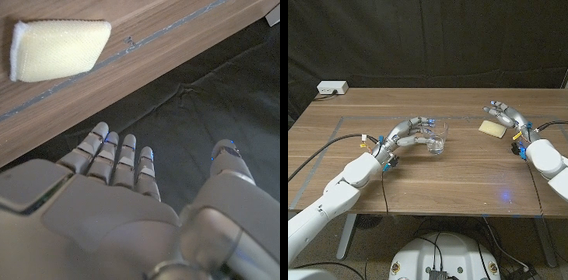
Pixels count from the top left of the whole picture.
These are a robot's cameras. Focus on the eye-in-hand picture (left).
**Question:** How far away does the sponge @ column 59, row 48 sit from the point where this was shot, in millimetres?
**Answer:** Roughly 178 millimetres from the viewpoint.

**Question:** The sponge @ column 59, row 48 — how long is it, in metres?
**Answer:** It's 0.102 metres long.

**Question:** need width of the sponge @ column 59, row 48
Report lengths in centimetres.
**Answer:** Something like 6.3 centimetres.

